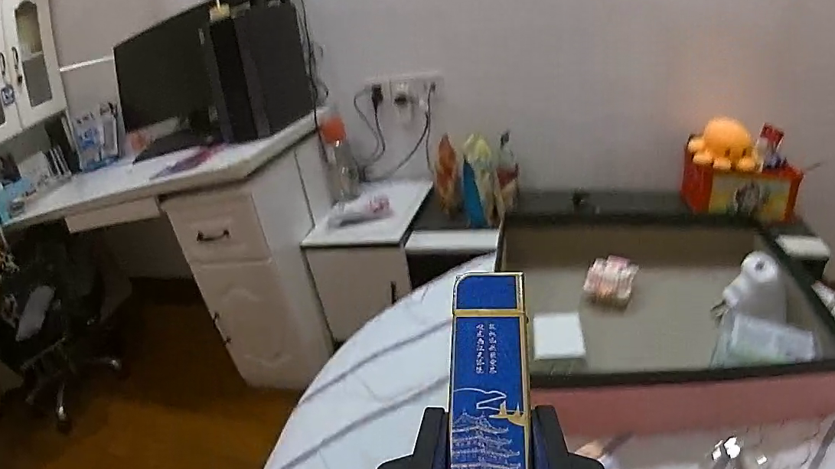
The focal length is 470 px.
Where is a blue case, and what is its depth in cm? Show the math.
Position in the image: (488, 388)
Endpoints: (449, 417), (529, 417)
Span in pixels = 529 - 449 = 80 px
Physical span ≈ 1.9 cm
Depth = focal length × physical span / span in pixels = 470 × 1.9 / 80 = 11.2 cm
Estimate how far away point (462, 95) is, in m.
1.324
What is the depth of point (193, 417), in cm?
128.7
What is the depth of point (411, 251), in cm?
122.2
